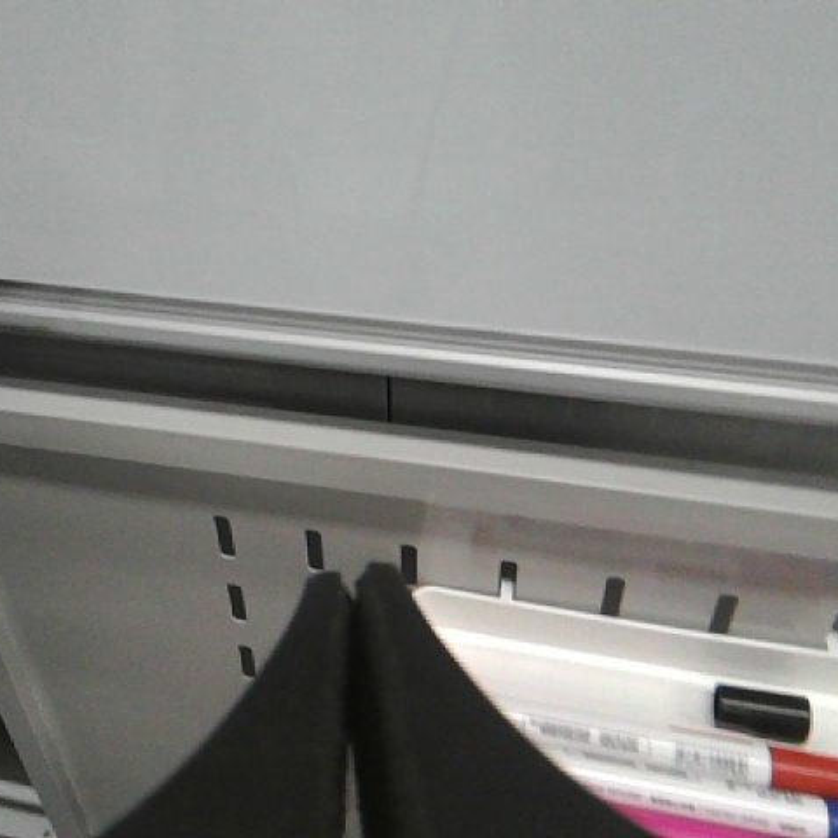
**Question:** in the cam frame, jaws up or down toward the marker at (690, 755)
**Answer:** down

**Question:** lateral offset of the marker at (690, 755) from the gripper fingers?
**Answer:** right: 120 mm

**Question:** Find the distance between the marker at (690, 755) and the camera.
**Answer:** 308 mm

